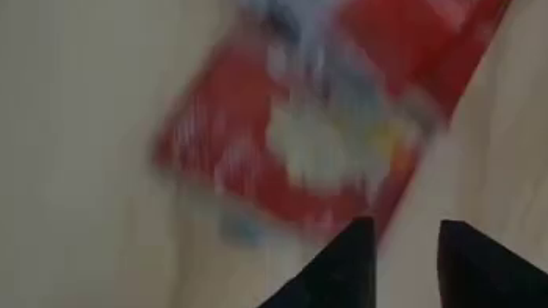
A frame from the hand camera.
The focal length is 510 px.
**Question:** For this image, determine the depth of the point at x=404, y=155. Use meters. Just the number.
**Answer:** 0.220

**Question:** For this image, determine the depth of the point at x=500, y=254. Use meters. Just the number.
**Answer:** 0.080

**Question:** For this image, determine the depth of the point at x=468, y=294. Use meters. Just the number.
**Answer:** 0.078

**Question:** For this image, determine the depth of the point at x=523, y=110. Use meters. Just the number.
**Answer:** 0.243

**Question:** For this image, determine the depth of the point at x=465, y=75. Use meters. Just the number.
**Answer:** 0.211

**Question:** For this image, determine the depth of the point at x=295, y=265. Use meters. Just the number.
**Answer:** 0.221

